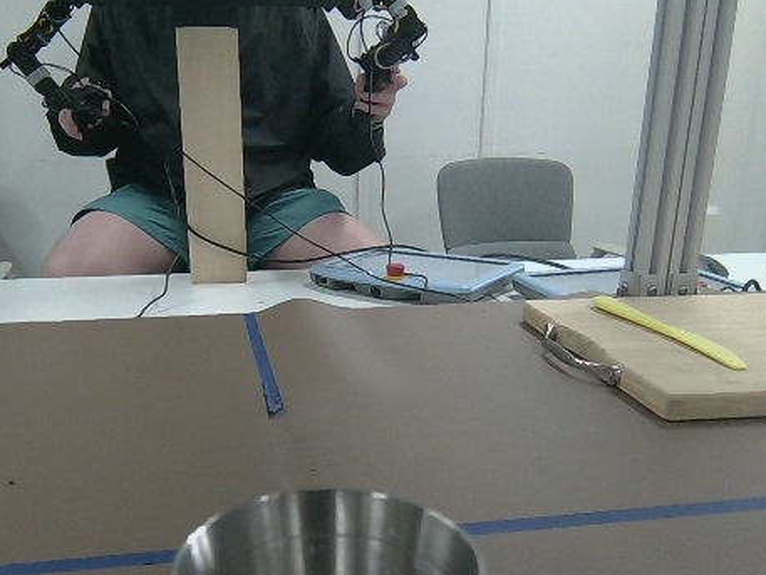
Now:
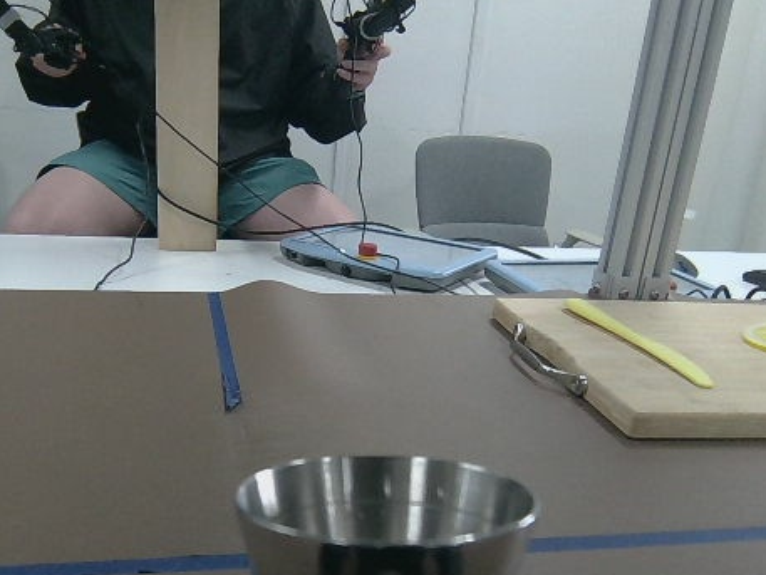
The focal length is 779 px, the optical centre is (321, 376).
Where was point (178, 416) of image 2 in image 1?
[224, 423]
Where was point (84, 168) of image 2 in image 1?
[116, 211]
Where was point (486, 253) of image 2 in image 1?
[513, 267]
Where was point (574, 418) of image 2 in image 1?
[609, 406]
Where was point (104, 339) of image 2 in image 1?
[148, 359]
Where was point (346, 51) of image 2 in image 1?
[363, 85]
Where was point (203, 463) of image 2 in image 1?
[251, 462]
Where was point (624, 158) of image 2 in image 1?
[642, 158]
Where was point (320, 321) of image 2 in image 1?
[354, 332]
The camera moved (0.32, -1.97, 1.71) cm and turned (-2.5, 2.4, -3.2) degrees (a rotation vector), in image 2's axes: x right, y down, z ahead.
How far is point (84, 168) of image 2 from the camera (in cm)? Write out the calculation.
In image 1: (116, 211)
Lens distortion: small
With the camera's turn undone = (116, 211) rotated by (2.5, -2.4, 3.2) degrees = (89, 161)
Disparity in y = 161 − 168 = -7 px, too small to triangulate
Estimated depth ≈ 144.5 cm
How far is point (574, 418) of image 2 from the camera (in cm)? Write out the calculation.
In image 1: (609, 406)
Lens distortion: small
With the camera's turn undone = (609, 406) rotated by (2.5, -2.4, 3.2) degrees = (571, 387)
Disparity in y = 387 − 418 = -31 px
Pixels from centre = 387 − 376 = 11 px
Depth = (focal length × move down − pixels from centre × move ahead) / disparity = (779 × (-1.97) − 11 × 1.71) / (-31) = (-1534.63 − 18.81) / (-31) = -1553.44 / (-31) = 50.1 cm
